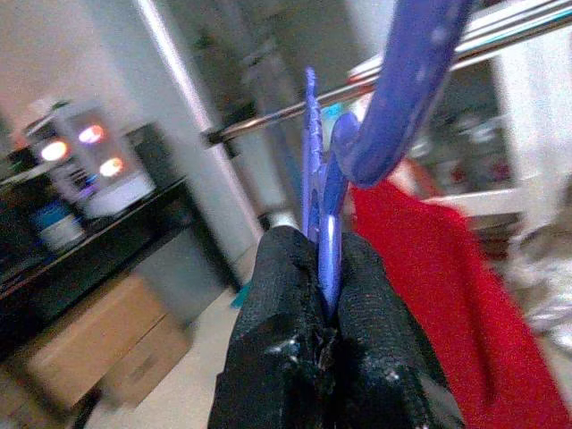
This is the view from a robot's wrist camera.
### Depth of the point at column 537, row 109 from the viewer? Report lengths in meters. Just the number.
0.685

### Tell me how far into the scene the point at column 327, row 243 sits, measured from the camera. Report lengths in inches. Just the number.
2.9

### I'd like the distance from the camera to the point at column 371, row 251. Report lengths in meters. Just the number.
0.080

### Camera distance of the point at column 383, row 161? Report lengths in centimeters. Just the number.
6.2

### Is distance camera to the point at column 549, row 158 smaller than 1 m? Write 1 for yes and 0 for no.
1

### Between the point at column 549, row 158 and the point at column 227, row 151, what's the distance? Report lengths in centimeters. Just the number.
64.3

